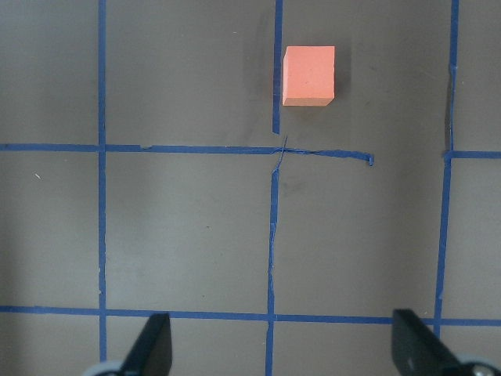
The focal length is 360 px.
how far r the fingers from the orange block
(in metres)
0.343 meters

